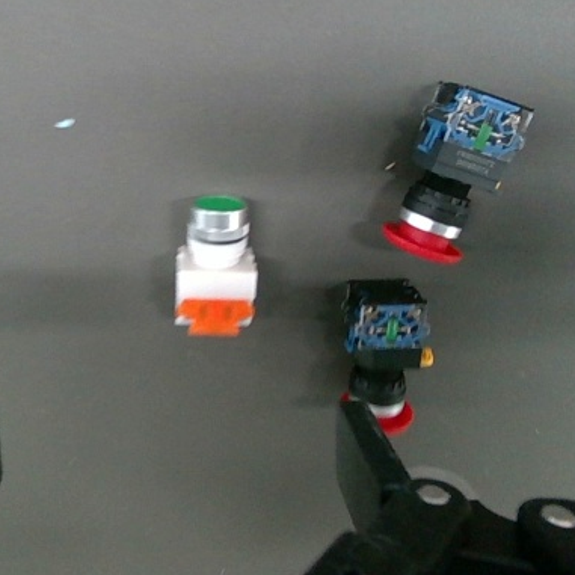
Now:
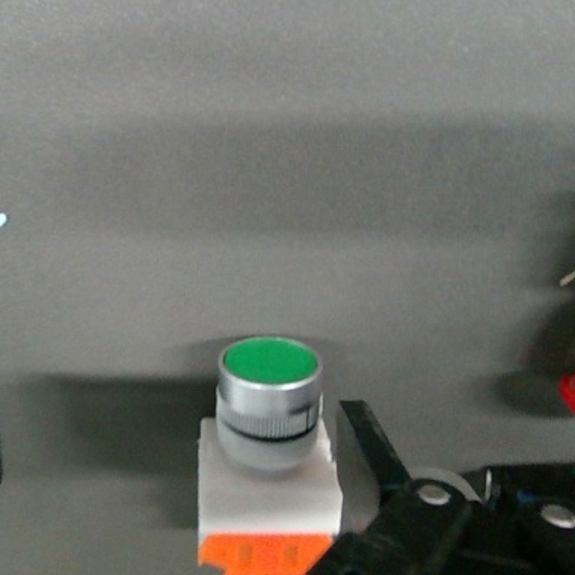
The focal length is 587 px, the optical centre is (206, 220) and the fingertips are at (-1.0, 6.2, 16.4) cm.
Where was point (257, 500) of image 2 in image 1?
[210, 279]
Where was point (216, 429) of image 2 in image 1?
[188, 247]
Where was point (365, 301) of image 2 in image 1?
[274, 176]
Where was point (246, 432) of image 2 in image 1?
[205, 239]
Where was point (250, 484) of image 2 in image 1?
[206, 270]
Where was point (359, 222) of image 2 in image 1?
[272, 130]
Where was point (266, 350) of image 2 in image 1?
[218, 199]
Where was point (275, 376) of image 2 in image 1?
[223, 208]
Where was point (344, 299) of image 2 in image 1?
[262, 175]
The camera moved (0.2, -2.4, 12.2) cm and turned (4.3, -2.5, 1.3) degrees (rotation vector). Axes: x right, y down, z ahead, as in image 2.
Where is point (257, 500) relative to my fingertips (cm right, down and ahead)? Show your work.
Same point in image 1: (210, 279)
Lens distortion: small
Corrected for the turn = (210, 279) rotated by (-4.3, 2.5, -1.3) degrees = (238, 324)
Disparity in y = 324 − 500 = -176 px
Pixels from centre = 324 − 220 = 104 px
Depth = (focal length × move down − pixels from centre × move ahead) / disparity = (587 × (-2.4) − 104 × 12.2) / (-176) = (-1408.8 − 1268.8) / (-176) = -2677.6 / (-176) = 15.2 cm
Right of the camera = (x − centre x) × depth / focal length = (257 − 206) × 15.2 / 587 = 1.3 cm
Down from the camera = (y − centre y) × depth / focal length = (500 − 220) × 15.2 / 587 = 7.3 cm
Offset = (right, down, depth) − fingertips = (1.3, 7.3, 15.2) − (-1.0, 6.2, 16.4) = (2.3, 1.1, -1.2) cm
Would closing now pinch that exact spot? maybe
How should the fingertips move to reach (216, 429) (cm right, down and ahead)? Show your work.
Same point in image 1: (188, 247)
Lens distortion: small
Corrected for the turn = (188, 247) rotated by (-4.3, 2.5, -1.3) degrees = (215, 291)
Disparity in y = 291 − 429 = -138 px
Pixels from centre = 291 − 220 = 71 px
Depth = (focal length × move down − pixels from centre × move ahead) / disparity = (587 × (-2.4) − 71 × 12.2) / (-138) = (-1408.8 − 866.2) / (-138) = -2275 / (-138) = 16.5 cm
Right of the camera = (x − centre x) × depth / focal length = (216 − 206) × 16.5 / 587 = 0.3 cm
Down from the camera = (y − centre y) × depth / focal length = (429 − 220) × 16.5 / 587 = 5.9 cm
Offset = (right, down, depth) − fingertips = (0.3, 5.9, 16.5) − (-1.0, 6.2, 16.4) = (1.3, -0.3, 0.1) cm
Would closing now pinch that exact spot? yes
